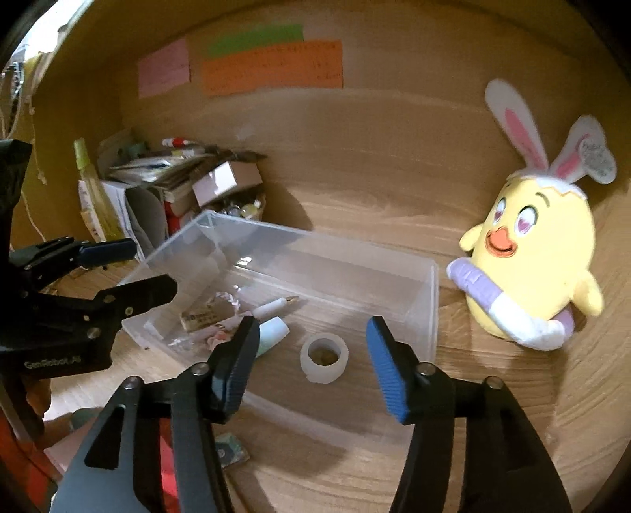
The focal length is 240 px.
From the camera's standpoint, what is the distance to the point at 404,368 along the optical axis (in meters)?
0.076

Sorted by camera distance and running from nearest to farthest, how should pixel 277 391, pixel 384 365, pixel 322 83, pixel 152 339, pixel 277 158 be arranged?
pixel 384 365
pixel 277 391
pixel 152 339
pixel 322 83
pixel 277 158

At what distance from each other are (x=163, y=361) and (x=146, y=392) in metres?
0.173

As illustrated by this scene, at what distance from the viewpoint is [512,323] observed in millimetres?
141

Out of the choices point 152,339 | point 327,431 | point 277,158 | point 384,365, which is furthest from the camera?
point 277,158

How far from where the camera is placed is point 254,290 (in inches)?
10.91

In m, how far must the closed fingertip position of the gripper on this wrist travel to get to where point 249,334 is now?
0.039

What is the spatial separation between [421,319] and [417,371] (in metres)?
0.122

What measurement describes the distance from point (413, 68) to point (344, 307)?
284 millimetres

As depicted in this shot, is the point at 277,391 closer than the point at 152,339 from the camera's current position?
Yes

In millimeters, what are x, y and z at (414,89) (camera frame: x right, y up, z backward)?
(117, 195, -206)

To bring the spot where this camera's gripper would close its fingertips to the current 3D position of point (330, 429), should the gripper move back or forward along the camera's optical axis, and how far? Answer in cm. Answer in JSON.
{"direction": "forward", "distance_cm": 2.9}

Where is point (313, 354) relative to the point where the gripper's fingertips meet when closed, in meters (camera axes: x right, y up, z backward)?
(0.001, -0.040, -0.065)

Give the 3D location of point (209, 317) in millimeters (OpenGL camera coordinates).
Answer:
(-101, -55, -223)

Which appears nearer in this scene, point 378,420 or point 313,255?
point 378,420

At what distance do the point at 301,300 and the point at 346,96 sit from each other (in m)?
0.245

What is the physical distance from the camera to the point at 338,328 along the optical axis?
236mm

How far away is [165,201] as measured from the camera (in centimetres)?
29.1

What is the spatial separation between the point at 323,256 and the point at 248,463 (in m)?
0.200

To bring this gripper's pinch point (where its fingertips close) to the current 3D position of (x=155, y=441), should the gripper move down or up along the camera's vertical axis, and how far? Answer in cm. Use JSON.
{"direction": "down", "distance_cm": 2.2}

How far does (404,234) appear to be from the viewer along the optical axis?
0.324 m

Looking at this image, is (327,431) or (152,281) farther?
(327,431)

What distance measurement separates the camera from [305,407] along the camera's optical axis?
17.4cm

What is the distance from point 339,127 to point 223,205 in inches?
7.21

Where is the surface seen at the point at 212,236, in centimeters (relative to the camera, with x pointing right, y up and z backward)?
(-12.0, 3.2, -28.0)

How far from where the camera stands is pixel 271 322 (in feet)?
0.726

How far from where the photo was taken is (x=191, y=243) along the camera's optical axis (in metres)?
0.252
